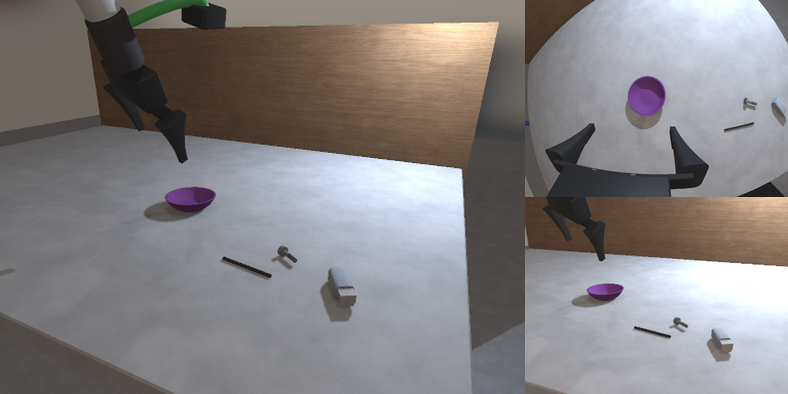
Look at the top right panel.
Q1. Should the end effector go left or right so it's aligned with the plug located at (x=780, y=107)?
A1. Right.

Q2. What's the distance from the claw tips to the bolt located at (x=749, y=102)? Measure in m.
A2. 0.251 m.

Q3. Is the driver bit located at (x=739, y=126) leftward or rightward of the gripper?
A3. Right.

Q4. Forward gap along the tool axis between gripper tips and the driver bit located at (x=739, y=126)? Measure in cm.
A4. 5.7 cm.

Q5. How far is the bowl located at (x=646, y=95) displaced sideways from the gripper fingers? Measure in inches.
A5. 0.6 in right.

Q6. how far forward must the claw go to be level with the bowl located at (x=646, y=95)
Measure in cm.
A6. 13.8 cm.

